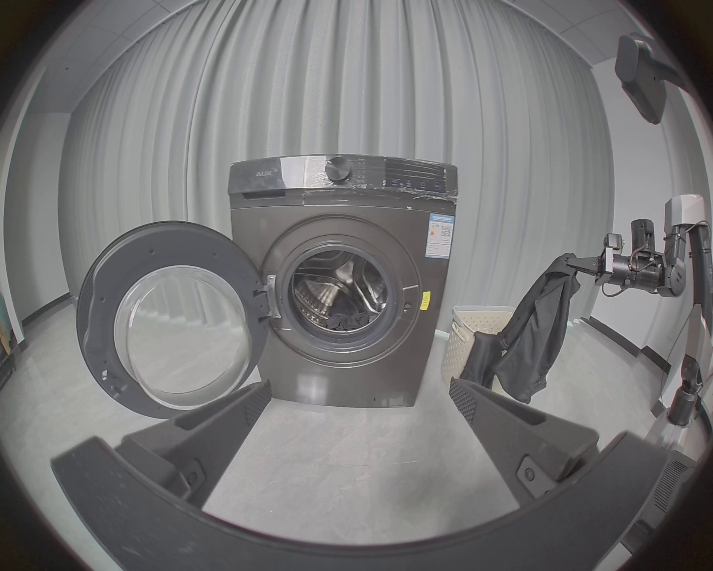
Given pixel (439,265) and pixel (376,188), the farther one from the lens is pixel (439,265).
Pixel (376,188) and pixel (266,288) sit about 38 centimetres from each other.
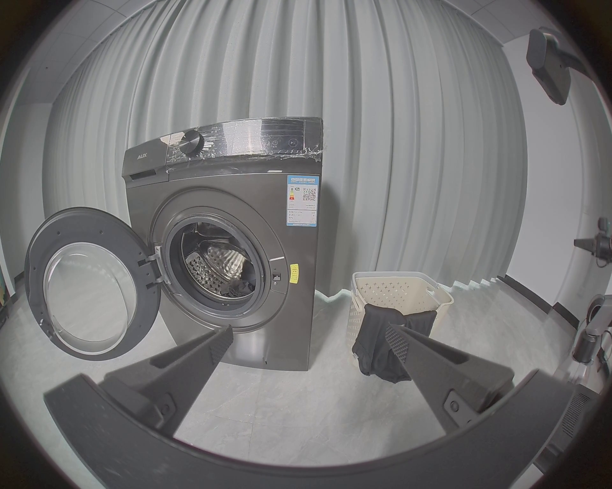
Given pixel (259,198) and pixel (378,109), the farther one from the lens is pixel (378,109).
Pixel (392,264) and pixel (378,109) sit about 94 centimetres from each other.
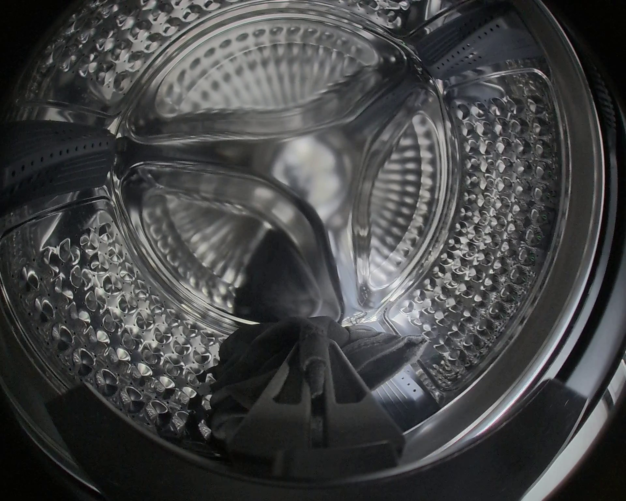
Given pixel (316,122) and pixel (369,261), the farther one from the lens is pixel (369,261).
Pixel (247,258) and pixel (369,261) sit about 17 centimetres from each other.
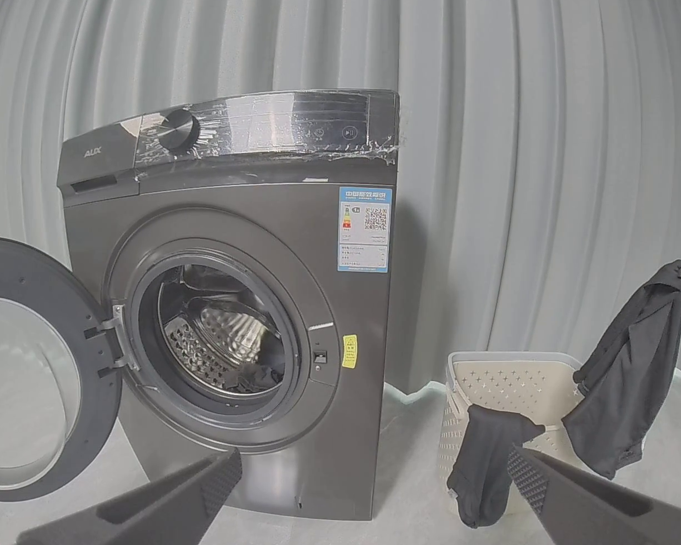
Given pixel (241,187) and pixel (433,353), the farther one from the lens is pixel (433,353).
Pixel (300,512) and pixel (500,405) sit about 60 centimetres from each other.
